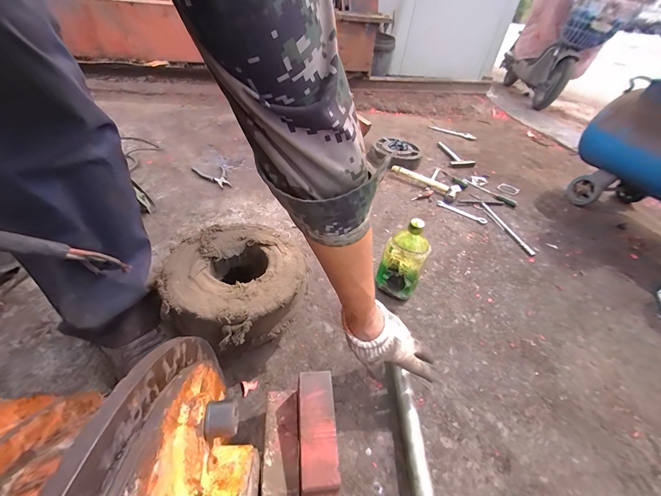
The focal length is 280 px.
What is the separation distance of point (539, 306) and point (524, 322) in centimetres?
8.2

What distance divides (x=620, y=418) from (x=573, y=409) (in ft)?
0.256

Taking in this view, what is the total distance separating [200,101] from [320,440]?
1.814 m

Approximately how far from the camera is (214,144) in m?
1.276

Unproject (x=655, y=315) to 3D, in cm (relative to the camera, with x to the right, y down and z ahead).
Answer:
(82.0, 17.2, 70.8)

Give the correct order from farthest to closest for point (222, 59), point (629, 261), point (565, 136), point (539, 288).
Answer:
point (565, 136)
point (629, 261)
point (539, 288)
point (222, 59)

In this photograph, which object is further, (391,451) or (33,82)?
(391,451)

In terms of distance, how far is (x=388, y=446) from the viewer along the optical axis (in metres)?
0.454

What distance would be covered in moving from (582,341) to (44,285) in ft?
3.277

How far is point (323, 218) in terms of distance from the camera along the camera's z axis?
0.253m

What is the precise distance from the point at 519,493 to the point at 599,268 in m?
0.727

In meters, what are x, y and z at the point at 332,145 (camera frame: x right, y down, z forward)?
(0.001, -0.081, 0.224)

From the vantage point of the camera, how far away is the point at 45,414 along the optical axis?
0.608ft

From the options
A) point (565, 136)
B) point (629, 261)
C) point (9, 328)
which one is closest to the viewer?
point (9, 328)

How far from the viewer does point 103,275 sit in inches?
16.90

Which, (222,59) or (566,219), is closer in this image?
(222,59)

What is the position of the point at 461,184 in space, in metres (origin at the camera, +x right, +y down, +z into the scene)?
(0.531, -0.257, 1.137)

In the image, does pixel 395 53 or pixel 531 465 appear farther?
pixel 395 53

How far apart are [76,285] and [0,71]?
0.256m

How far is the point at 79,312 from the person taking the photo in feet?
1.308

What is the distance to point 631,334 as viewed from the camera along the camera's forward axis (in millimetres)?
659

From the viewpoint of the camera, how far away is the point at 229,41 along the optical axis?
17.6cm

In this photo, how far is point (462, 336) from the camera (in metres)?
0.623
